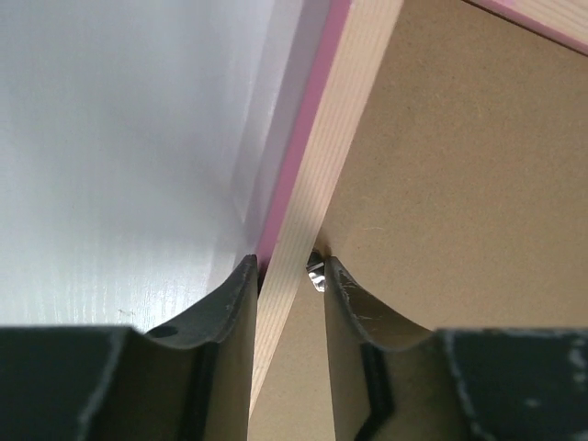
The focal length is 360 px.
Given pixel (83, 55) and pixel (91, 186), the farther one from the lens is pixel (91, 186).
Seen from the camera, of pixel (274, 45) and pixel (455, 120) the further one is pixel (455, 120).
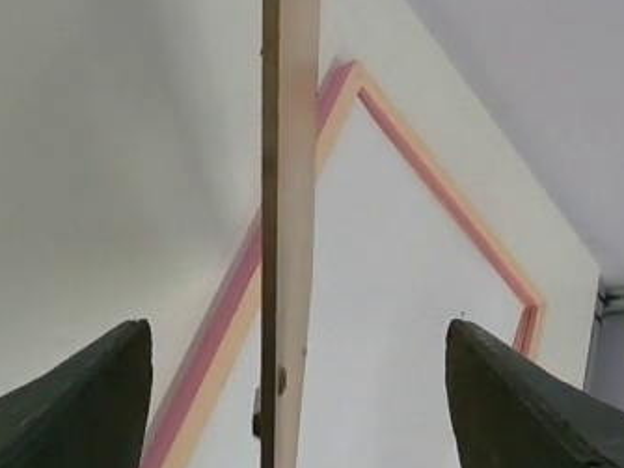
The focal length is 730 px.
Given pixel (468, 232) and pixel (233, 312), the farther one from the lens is pixel (468, 232).
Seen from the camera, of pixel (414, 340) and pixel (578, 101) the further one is pixel (578, 101).
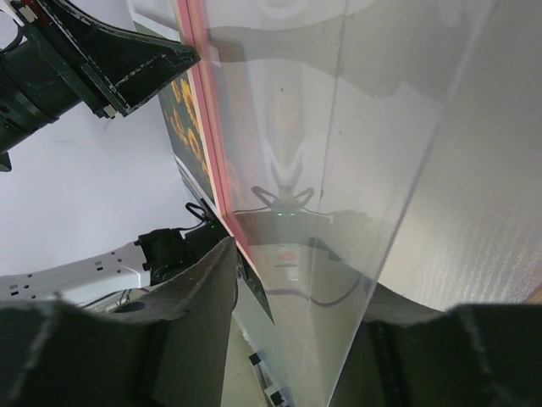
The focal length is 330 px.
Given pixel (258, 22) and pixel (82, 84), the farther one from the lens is pixel (82, 84).
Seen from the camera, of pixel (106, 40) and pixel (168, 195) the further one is pixel (168, 195).
